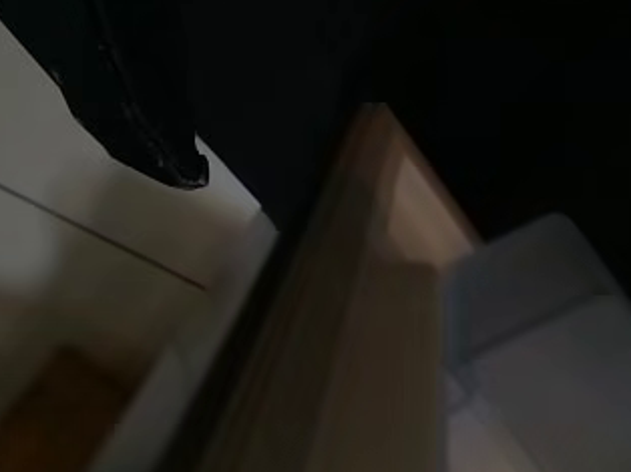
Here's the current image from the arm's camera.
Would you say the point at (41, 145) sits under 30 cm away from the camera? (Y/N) N
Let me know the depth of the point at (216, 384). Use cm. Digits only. 21.2
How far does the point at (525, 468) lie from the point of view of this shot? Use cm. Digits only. 37.1
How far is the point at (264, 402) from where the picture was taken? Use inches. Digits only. 8.3
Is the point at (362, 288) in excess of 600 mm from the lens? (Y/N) N
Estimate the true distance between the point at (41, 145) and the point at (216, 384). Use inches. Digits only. 22.5
